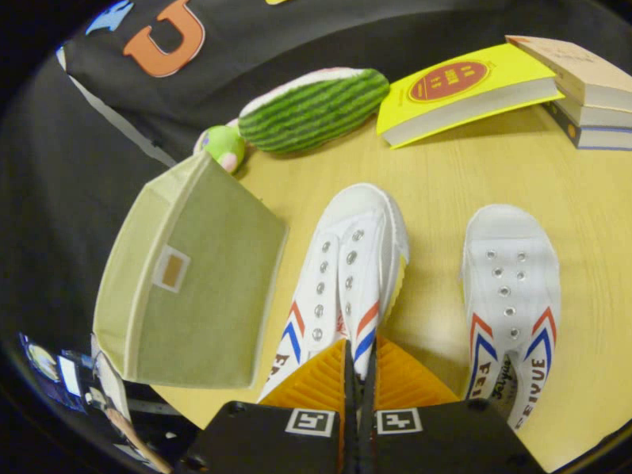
Question: Estimate the camera's range to the watermelon-shaped plush at x=312, y=107. In centimeters, please. Tell me briefly.
Answer: The camera is 35.4 centimeters from the watermelon-shaped plush at x=312, y=107.

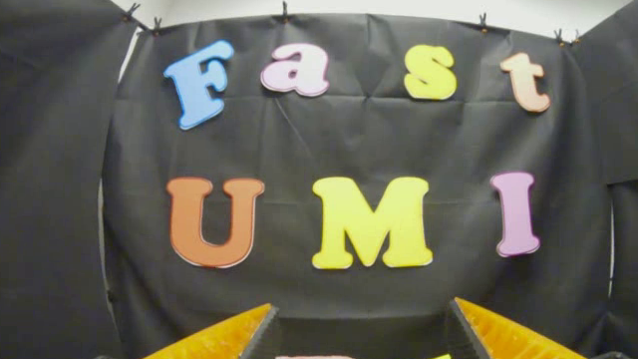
Question: Estimate the camera's range to the surface at x=455, y=77. In centimeters, please. Tell me briefly.
Answer: The camera is 104.2 centimeters from the surface at x=455, y=77.

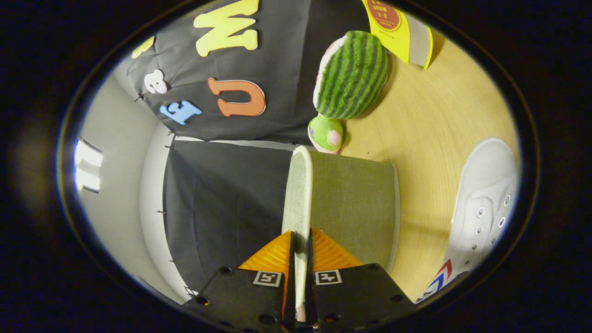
Question: Estimate the camera's range to the surface at x=332, y=254. In centimeters, please. Tell me briefly.
Answer: The camera is 9.1 centimeters from the surface at x=332, y=254.

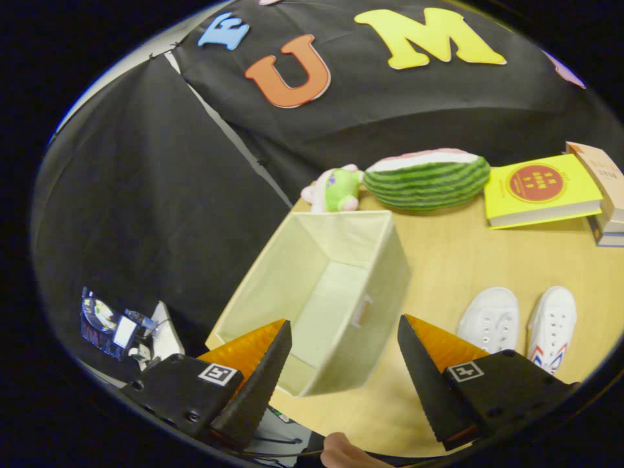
Question: Estimate the camera's range to the wooden table at x=460, y=260. In centimeters, please. Tell me briefly.
Answer: The camera is 30.2 centimeters from the wooden table at x=460, y=260.

